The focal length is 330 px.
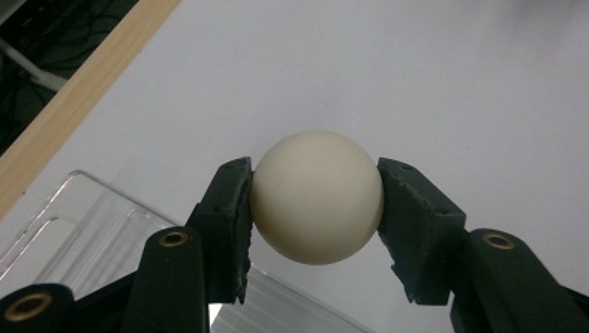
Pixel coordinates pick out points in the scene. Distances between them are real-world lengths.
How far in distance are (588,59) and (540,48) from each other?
3.6cm

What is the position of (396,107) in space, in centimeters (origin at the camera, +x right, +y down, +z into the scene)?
(9.4, -5.5, 30.3)

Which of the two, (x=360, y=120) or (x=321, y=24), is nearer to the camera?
(x=360, y=120)

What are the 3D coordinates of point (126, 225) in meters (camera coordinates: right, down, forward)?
(-0.155, 0.055, 0.297)

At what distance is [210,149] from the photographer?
0.32 m

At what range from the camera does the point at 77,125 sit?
38.5cm

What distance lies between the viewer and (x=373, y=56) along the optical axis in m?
0.33

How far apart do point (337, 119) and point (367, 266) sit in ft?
0.44

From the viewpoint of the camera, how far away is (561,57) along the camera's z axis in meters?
0.29

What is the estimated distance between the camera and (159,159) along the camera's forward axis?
325 mm

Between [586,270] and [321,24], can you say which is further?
[321,24]

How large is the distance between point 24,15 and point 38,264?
201.2 cm

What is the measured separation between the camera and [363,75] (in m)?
0.33

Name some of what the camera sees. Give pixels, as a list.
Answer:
- smooth ball (316, 195)

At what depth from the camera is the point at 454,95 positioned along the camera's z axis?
0.30 meters

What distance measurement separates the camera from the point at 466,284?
0.227 feet

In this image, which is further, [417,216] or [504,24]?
[504,24]

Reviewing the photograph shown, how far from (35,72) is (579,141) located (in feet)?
5.96
